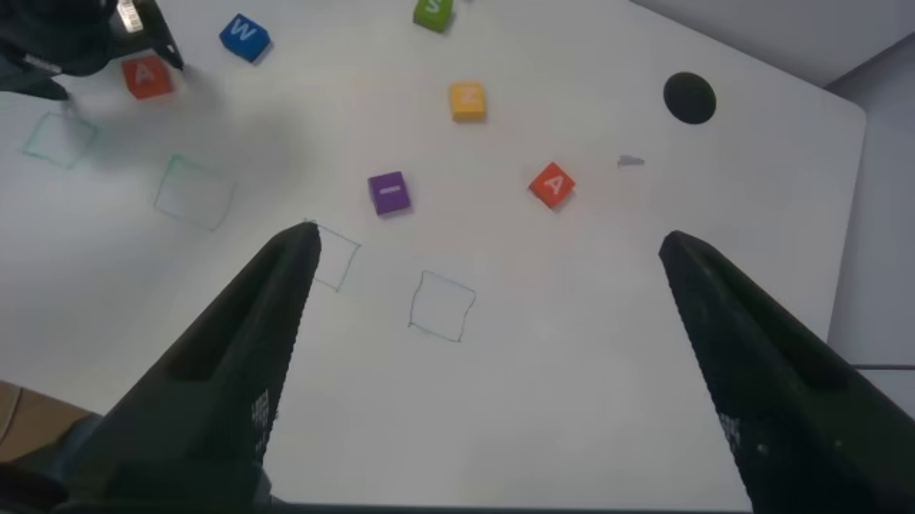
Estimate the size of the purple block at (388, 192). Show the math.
Actual size ≈ 3.2 cm
Endpoints: (384, 174), (393, 210)
Apparent size = √((393 − 384)² + (210 − 174)²) = 37 px
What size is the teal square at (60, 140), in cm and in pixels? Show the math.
Actual size ≈ 4.4 cm
Endpoints: (36, 128), (85, 152)
Apparent size = √((85 − 36)² + (152 − 128)²) = 55 px
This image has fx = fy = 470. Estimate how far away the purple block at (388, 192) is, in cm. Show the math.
Distance = focal length × actual size ÷ apparent size = 470 × 3.2 ÷ 37 = 40.6 cm
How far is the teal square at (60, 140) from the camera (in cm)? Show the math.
Distance = focal length × actual size ÷ apparent size = 470 × 4.4 ÷ 55 = 37.6 cm
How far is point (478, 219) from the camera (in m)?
0.421
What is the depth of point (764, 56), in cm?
51.1
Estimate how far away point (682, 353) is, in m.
0.426
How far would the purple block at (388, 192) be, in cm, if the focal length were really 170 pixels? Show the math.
Distance = focal length × actual size ÷ apparent size = 170 × 3.2 ÷ 37 = 14.7 cm
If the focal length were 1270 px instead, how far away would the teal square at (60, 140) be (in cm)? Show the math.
Distance = focal length × actual size ÷ apparent size = 1270 × 4.4 ÷ 55 = 101.6 cm
